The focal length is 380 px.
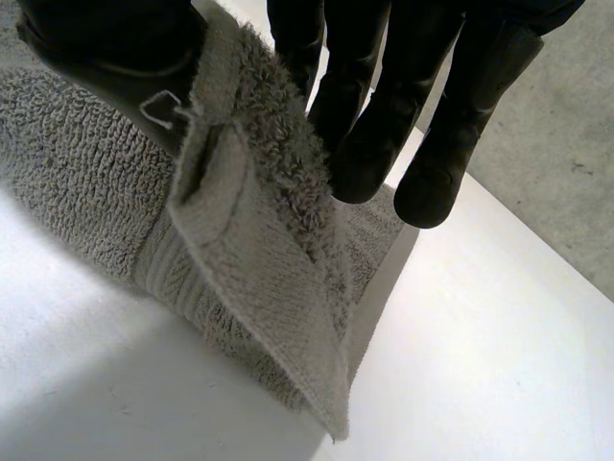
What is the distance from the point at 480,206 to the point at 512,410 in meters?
0.328

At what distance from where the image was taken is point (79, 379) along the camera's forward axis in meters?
0.136

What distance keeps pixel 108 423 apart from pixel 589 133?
0.629 metres

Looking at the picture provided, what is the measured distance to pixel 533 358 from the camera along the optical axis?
0.996ft

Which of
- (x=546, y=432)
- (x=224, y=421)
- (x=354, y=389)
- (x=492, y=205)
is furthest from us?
(x=492, y=205)

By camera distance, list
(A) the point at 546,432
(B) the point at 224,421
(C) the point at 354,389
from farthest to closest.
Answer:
(A) the point at 546,432 > (C) the point at 354,389 > (B) the point at 224,421

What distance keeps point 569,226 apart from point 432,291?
401 mm

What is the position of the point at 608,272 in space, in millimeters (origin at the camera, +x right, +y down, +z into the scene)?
(446, 66, 547)

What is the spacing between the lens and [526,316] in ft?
1.138

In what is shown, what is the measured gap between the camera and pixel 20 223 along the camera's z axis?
16.3 centimetres

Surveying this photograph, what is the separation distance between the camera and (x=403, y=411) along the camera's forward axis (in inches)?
7.88

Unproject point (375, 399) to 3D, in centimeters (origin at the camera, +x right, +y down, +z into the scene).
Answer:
(3.7, 8.9, 19.6)

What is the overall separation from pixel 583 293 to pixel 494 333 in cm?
30.5

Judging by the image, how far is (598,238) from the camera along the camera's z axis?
54.2 centimetres

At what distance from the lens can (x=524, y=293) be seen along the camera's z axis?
38.1cm

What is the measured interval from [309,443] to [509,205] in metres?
0.553

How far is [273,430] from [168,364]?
5.2 centimetres

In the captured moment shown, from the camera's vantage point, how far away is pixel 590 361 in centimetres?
35.9

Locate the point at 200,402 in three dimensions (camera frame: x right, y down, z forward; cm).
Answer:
(-4.1, 7.0, 15.0)

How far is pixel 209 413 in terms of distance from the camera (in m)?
0.149

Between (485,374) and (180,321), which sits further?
(485,374)

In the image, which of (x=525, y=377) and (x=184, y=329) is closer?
(x=184, y=329)

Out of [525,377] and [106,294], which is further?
[525,377]
